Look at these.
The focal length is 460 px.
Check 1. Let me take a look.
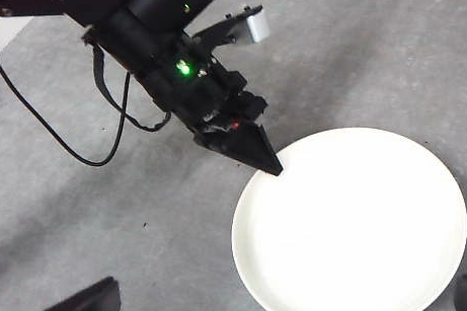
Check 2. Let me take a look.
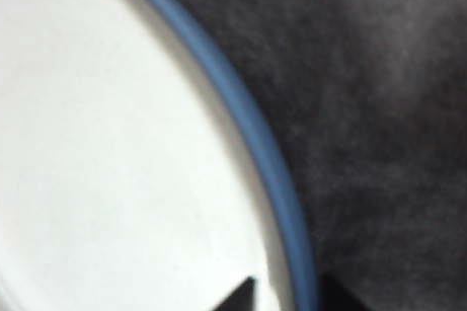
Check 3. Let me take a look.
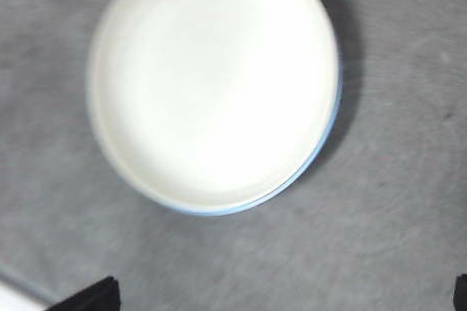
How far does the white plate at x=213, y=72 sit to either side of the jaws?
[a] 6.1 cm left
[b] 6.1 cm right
[a] 6.1 cm left
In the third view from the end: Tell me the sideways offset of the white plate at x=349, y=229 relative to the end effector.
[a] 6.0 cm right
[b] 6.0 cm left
[a] 6.0 cm right
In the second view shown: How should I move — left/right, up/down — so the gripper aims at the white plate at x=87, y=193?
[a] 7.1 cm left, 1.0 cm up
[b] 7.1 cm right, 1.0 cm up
[a] 7.1 cm left, 1.0 cm up
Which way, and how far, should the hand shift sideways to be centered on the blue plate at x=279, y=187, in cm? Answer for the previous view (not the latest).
0.3 cm left
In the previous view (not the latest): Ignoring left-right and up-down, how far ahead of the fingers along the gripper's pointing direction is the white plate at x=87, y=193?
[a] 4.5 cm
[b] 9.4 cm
[a] 4.5 cm
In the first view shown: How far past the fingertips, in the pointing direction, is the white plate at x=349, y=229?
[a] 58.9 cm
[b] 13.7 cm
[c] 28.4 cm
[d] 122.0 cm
[c] 28.4 cm
